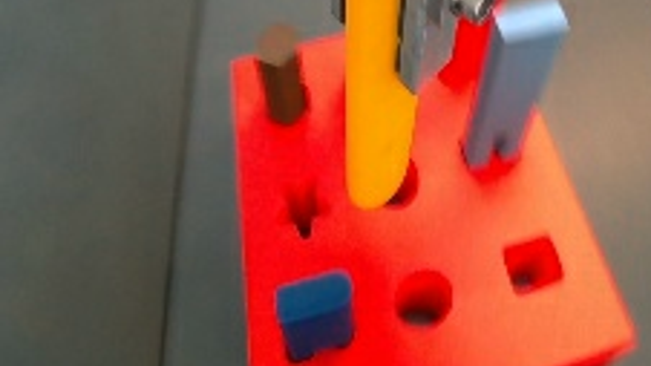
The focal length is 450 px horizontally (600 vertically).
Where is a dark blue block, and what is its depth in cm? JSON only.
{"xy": [315, 315], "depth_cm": 22.9}
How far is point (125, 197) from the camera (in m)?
0.329
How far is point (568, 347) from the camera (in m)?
0.269
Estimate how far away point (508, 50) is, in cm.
25.2
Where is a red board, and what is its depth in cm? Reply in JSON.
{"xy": [496, 312], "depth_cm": 27.8}
